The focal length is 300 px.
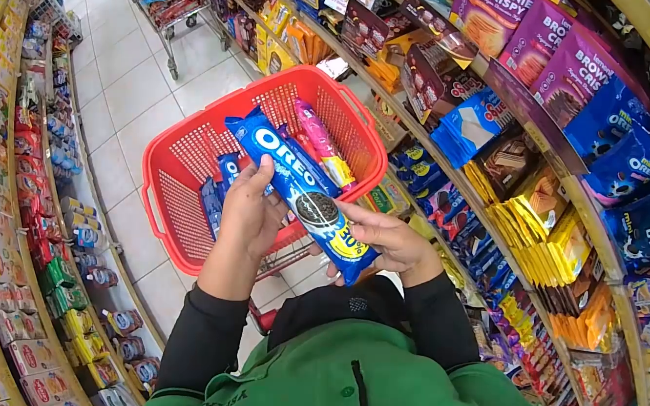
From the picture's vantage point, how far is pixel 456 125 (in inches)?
18.90

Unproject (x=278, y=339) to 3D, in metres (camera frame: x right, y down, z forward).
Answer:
(-0.065, 0.198, 0.401)

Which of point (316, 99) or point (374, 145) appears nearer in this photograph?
point (374, 145)

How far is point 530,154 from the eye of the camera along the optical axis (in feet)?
1.630

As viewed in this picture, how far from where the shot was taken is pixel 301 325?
0.401m

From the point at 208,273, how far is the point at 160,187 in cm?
29.2

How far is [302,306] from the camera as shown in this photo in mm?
418

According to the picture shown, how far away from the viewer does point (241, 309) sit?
0.953 feet

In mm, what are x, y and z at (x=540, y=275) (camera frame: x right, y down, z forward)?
(407, 139, 448)

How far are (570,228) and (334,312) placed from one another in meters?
0.414

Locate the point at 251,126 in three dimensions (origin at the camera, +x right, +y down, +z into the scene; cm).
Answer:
(-8.0, -8.3, 31.6)

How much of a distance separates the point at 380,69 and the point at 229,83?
3.150 ft

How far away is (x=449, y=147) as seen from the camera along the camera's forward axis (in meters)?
0.527

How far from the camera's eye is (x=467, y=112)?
48.7 cm

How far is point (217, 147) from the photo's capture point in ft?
1.972

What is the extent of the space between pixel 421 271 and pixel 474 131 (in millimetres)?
288

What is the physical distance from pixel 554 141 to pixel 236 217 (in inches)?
15.84

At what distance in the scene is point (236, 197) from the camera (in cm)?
28.0

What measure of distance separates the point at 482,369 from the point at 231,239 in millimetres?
313
